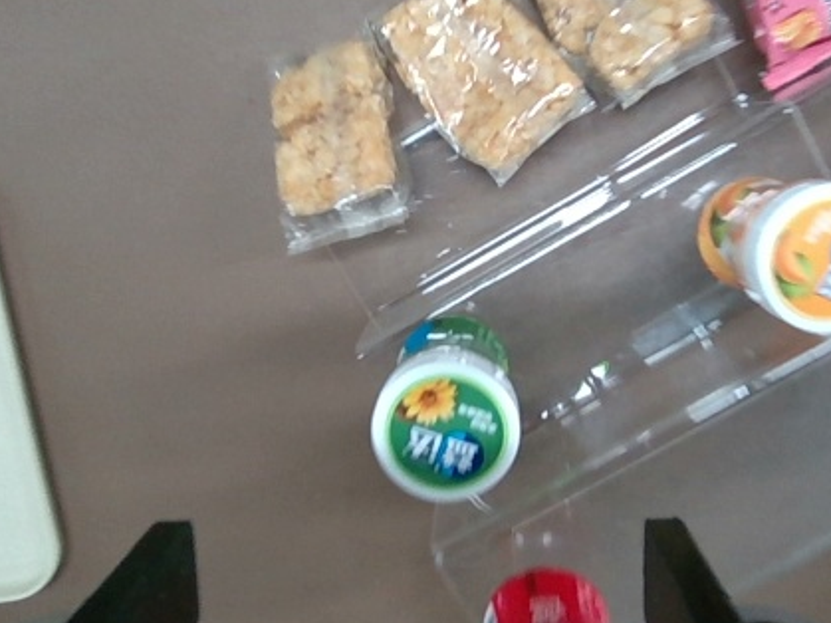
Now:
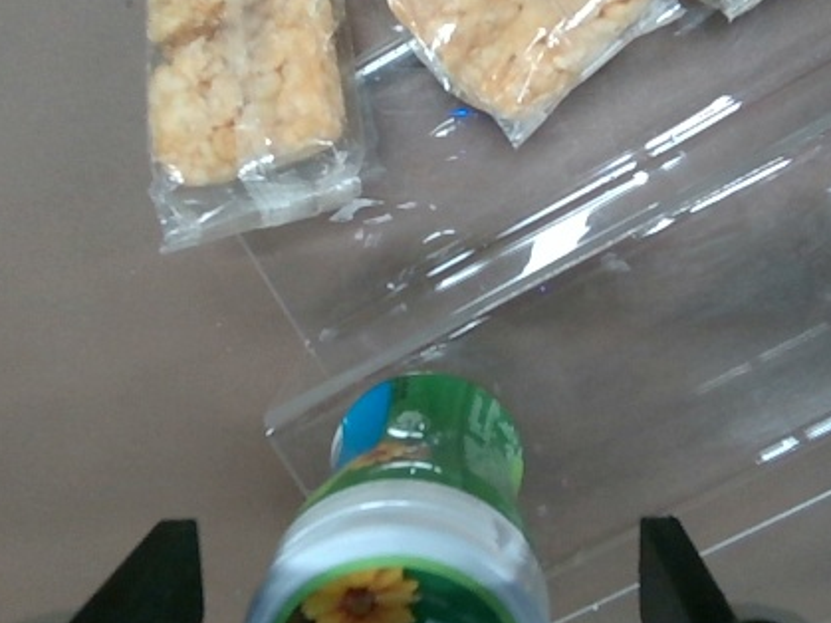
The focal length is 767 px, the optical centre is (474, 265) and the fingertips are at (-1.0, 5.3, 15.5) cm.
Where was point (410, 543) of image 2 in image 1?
[452, 369]
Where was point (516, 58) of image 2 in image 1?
[499, 133]
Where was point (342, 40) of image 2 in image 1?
[392, 123]
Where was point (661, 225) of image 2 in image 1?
[586, 228]
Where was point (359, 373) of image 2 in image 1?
[410, 320]
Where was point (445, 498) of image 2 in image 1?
[467, 353]
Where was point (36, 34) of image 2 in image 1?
[193, 122]
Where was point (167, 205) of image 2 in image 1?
[290, 226]
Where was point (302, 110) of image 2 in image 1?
[373, 167]
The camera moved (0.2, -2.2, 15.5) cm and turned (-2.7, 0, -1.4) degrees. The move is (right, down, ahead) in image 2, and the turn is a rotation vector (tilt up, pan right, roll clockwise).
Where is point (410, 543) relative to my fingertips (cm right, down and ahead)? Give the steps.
Same point in image 1: (452, 369)
Lens distortion: small
With the camera's turn undone = (452, 369) rotated by (2.7, 0, 1.4) degrees = (450, 332)
Shift in y = 332 − 543 = -211 px
Pixels from centre = 332 − 265 = 67 px
Depth = (focal length × move down − pixels from centre × move ahead) / shift = (767 × (-2.2) − 67 × 15.5) / (-211) = (-1687.4 − 1038.5) / (-211) = -2725.9 / (-211) = 12.9 cm
Right of the camera = (x − centre x) × depth / focal length = (410 − 474) × 12.9 / 767 = -1.1 cm
Down from the camera = (y − centre y) × depth / focal length = (543 − 265) × 12.9 / 767 = 4.7 cm
From the fingertips = (right, down, depth) − fingertips = (-1.1, 4.7, 12.9) − (-1.0, 5.3, 15.5) = (-0.1, -0.6, -2.6) cm
If I closed now, would that point be between the fingertips? yes
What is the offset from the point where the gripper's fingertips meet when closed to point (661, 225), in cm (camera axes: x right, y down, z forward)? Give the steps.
Same point in image 1: (586, 228)
Lens distortion: small
With the camera's turn undone = (586, 228) rotated by (2.7, 0, 1.4) degrees = (588, 194)
Shift in x = 588 − 661 = -73 px
Pixels from centre = 588 − 474 = 114 px
Depth = (focal length × move right − pixels from centre × move ahead) / shift = (767 × 0.2 − 114 × 15.5) / (-73) = (153.4 − 1767) / (-73) = -1613.6 / (-73) = 22.1 cm
Right of the camera = (x − centre x) × depth / focal length = (661 − 474) × 22.1 / 767 = 5.4 cm
Down from the camera = (y − centre y) × depth / focal length = (225 − 265) × 22.1 / 767 = -1.2 cm
From the fingertips = (right, down, depth) − fingertips = (5.4, -1.2, 22.1) − (-1.0, 5.3, 15.5) = (6.4, -6.5, 6.6) cm
If I closed now, would that point be between the fingertips? no
